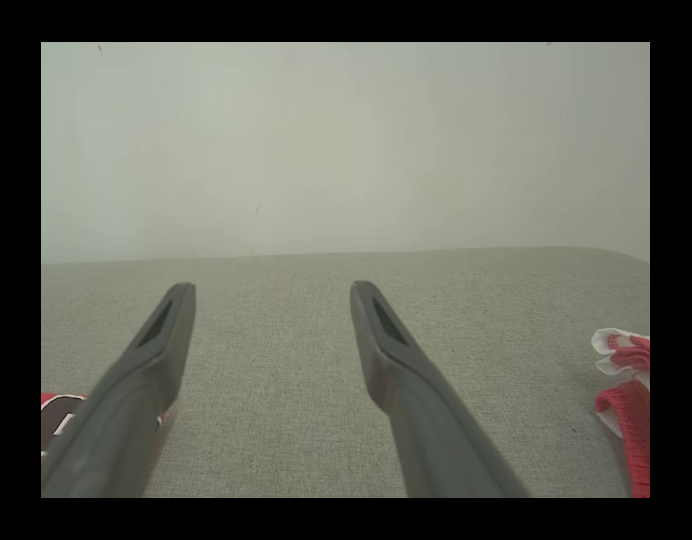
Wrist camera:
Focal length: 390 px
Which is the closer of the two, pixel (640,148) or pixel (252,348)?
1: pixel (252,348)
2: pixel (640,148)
1
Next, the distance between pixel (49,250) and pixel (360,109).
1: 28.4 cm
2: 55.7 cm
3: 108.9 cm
2
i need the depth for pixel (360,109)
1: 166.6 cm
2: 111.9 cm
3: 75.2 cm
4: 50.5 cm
4
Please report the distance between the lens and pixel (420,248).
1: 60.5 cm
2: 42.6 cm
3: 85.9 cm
1
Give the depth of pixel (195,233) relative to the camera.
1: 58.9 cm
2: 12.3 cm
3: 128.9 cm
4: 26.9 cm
1
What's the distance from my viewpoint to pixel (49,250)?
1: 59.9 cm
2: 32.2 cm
1
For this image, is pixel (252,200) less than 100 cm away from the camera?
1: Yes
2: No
1
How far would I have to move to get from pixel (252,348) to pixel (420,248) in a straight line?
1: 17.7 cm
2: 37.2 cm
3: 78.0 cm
2
